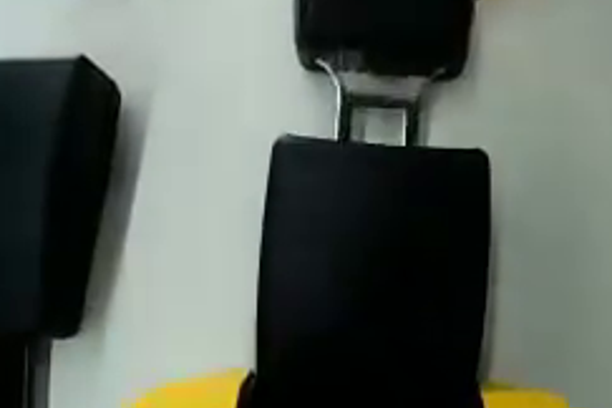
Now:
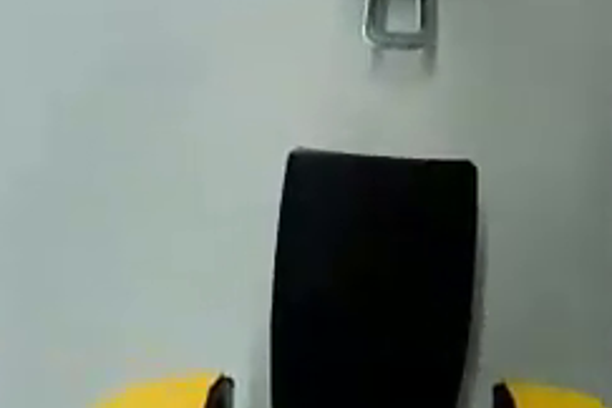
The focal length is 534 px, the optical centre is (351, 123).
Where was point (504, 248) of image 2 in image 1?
[161, 147]
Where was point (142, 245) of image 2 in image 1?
out of view
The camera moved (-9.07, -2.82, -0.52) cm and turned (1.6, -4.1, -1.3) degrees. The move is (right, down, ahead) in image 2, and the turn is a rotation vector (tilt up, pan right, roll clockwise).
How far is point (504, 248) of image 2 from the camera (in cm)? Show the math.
Same point in image 1: (161, 147)
Lens distortion: too large to triangulate
Estimated depth ~ 15.5 cm
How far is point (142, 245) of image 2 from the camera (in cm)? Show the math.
Same point in image 1: out of view, so can't triangulate
Estimated depth ~ 15.9 cm
